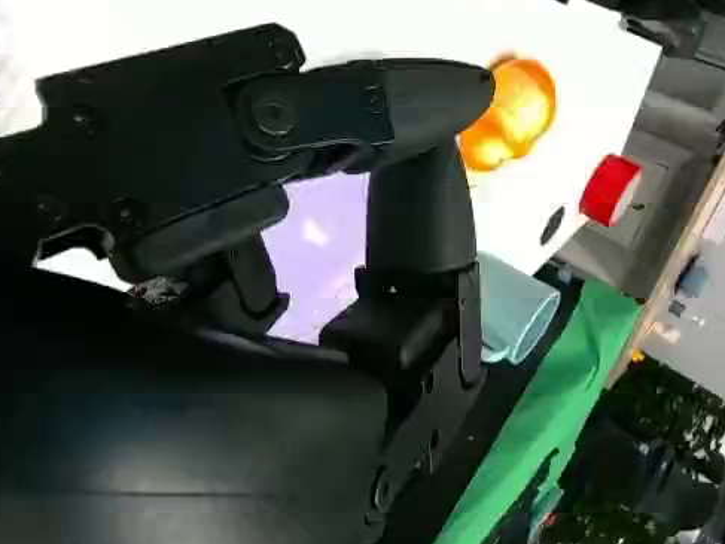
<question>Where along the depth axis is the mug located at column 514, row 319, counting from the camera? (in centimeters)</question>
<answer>About 49.1 cm.</answer>
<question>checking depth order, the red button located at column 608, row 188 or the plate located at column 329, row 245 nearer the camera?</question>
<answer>Pretty sure it's the plate.</answer>
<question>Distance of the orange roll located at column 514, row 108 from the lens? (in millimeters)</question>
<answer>The camera is 405 mm from the orange roll located at column 514, row 108.</answer>
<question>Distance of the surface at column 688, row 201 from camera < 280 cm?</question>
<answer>Yes.</answer>
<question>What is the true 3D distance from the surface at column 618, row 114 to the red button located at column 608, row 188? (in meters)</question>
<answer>They're about 0.102 m apart.</answer>
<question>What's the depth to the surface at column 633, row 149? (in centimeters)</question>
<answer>Depth: 219.9 cm.</answer>
